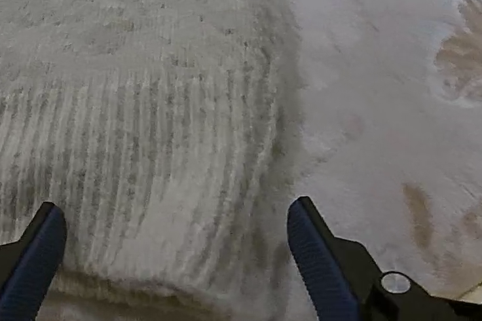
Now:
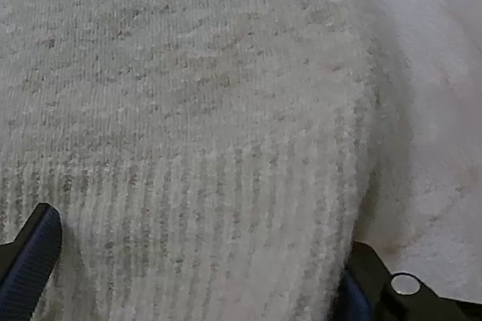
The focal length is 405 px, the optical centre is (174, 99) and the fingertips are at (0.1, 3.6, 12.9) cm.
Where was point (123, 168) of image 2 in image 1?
[36, 95]
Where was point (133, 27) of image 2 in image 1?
out of view
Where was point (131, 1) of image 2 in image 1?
out of view
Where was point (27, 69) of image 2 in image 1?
out of view
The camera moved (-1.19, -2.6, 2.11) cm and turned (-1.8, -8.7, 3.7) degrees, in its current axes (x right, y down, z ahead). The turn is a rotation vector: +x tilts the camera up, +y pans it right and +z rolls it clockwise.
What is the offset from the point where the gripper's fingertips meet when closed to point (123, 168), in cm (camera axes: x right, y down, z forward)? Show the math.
Match in image 1: (36, 95)
Lens distortion: small
With the camera's turn undone = (36, 95) rotated by (1.8, 8.7, -3.7) degrees = (101, 89)
Shift in y = 89 - 168 = -79 px
Pixels from centre = 89 - 99 = -10 px
Depth = (focal length * move down - pixels from centre * move ahead) / shift = (405 * (-2.6) - (-10) * 2.11) / (-79) = (-1053 - (-21.1)) / (-79) = -1031.9 / (-79) = 13.1 cm
Right of the camera = (x - centre x) * depth / focal length = (123 - 174) * 13.1 / 405 = -1.6 cm
Down from the camera = (y - centre y) * depth / focal length = (168 - 99) * 13.1 / 405 = 2.2 cm
Offset = (right, down, depth) - fingertips = (-1.6, 2.2, 13.1) - (0.1, 3.6, 12.9) = (-1.7, -1.4, 0.2) cm
Between the fingers? maybe
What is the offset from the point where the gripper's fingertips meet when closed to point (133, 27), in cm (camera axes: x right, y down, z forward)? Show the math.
Match in image 1: out of view, so can't triangulate
Depth ≈ 14.2 cm
Right of the camera = (x - centre x) * depth / focal length = (133 - 174) * 14.2 / 405 = -1.4 cm
Down from the camera = (y - centre y) * depth / focal length = (27 - 99) * 14.2 / 405 = -2.5 cm
Offset = (right, down, depth) - fingertips = (-1.4, -2.5, 14.2) - (0.1, 3.6, 12.9) = (-1.5, -6.1, 1.3) cm
Between the fingers? no
